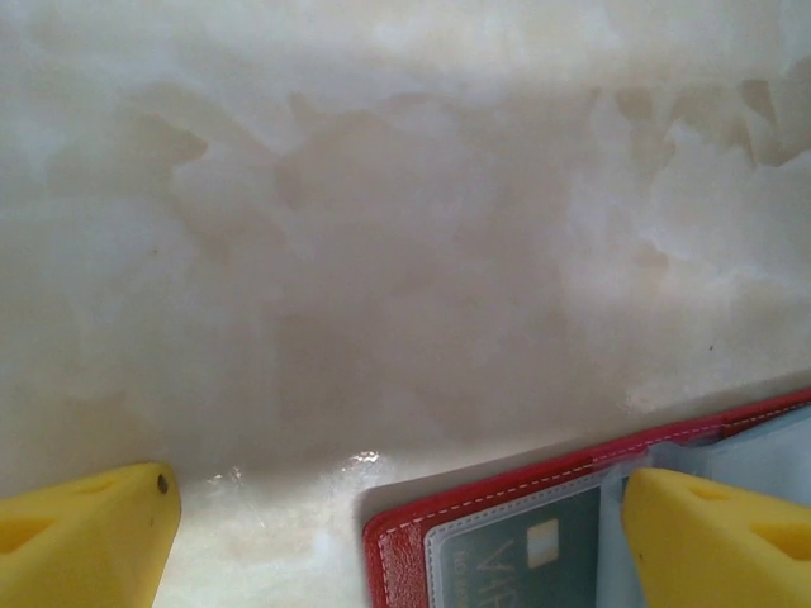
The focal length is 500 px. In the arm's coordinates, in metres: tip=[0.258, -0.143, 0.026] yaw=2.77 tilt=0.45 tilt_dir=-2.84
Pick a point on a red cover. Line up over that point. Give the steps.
Red cover: pixel (395, 532)
Going straight down, the gripper lands at: (378, 456)
Gap right in the picture ≈ 0.004 m
Gap up in the picture ≈ -0.018 m
Picture right, in the arm's axes = (cos(yaw), sin(yaw)) = (cos(2.77), sin(2.77)) = (-0.932, 0.363)
Picture up, in the arm's axes = (-sin(yaw), cos(yaw)) = (-0.363, -0.932)
Move = gap right · picture right + gap up · picture up = 0.004 · (-0.932, 0.363) + (-0.018) · (-0.363, -0.932) = (0.003, 0.018) m
Target = tip + move = (0.258, -0.143) + (0.003, 0.018) = (0.261, -0.125) m
Length of the move = √(0.003² + 0.018²) = 0.018 m
Lined up before moving (within 0.02 m)? 0.018 < 0.02, so yes
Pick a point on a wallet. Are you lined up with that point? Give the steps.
Wallet: pixel (511, 538)
Going straight down, the gripper lands at: (378, 456)
Gap right in the picture ≈ 0.032 m
Gap up in the picture ≈ -0.025 m
Picture right, in the arm's axes = (cos(yaw), sin(yaw)) = (cos(2.77), sin(2.77)) = (-0.932, 0.363)
Picture up, in the arm's axes = (-sin(yaw), cos(yaw)) = (-0.363, -0.932)
Move = gap right · picture right + gap up · picture up = 0.032 · (-0.932, 0.363) + (-0.025) · (-0.363, -0.932) = (-0.021, 0.035) m
Target = tip + move = (0.258, -0.143) + (-0.021, 0.035) = (0.237, -0.108) m
Length of the move = √((-0.021)² + 0.035²) = 0.041 m
Lined up (within 0.02 m)? 0.041 ≥ 0.02, so no
